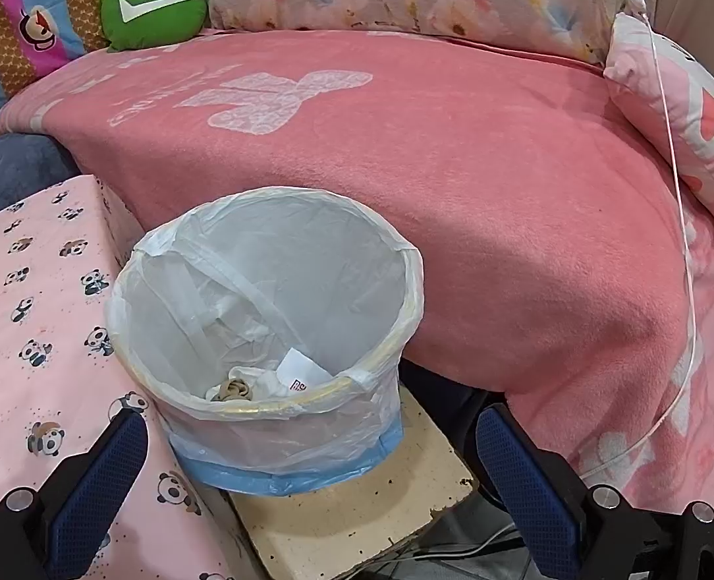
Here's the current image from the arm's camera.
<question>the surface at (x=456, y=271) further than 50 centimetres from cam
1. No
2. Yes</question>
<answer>1</answer>
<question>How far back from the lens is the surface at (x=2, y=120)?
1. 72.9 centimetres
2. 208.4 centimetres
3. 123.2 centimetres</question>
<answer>1</answer>
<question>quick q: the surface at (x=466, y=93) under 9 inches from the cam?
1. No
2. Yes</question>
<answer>1</answer>
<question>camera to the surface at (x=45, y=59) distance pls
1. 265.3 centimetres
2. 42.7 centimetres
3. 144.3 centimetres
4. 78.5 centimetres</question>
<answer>4</answer>
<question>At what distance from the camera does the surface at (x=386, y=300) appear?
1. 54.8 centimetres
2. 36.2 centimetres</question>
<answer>2</answer>
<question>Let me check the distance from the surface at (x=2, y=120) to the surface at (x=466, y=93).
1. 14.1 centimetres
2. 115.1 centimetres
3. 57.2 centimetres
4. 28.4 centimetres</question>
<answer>2</answer>
